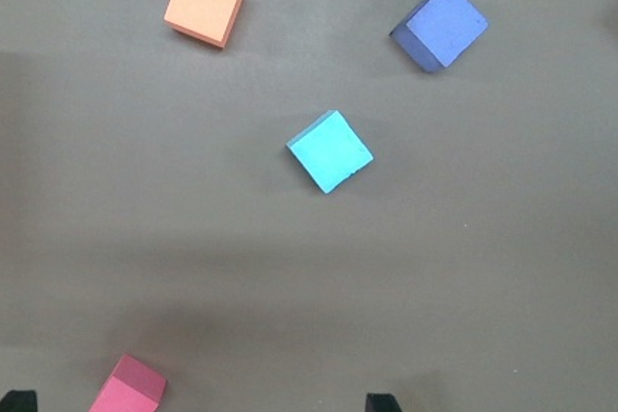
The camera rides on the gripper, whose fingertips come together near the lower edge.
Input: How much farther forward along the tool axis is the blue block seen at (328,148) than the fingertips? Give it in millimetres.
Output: 392
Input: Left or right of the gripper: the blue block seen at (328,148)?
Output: right
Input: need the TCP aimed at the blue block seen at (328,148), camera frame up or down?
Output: up
